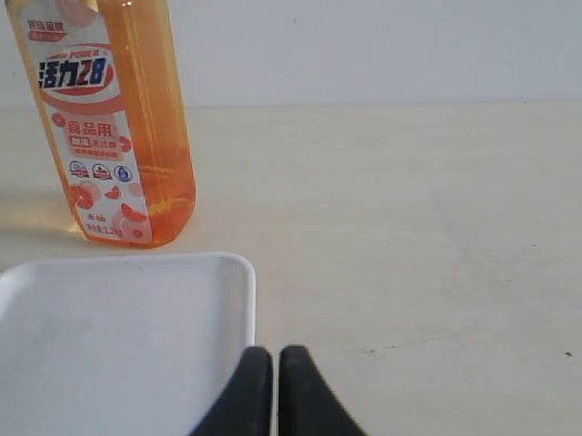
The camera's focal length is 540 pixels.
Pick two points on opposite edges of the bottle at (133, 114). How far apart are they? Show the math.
Physical span ≈ 9.6 cm
Edge pixels: (45, 129), (182, 107)
Span in pixels = √((182 - 45)² + (129 - 107)²) = 139 px
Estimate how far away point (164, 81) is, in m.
0.376
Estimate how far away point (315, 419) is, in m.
0.085
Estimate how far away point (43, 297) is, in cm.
39.2
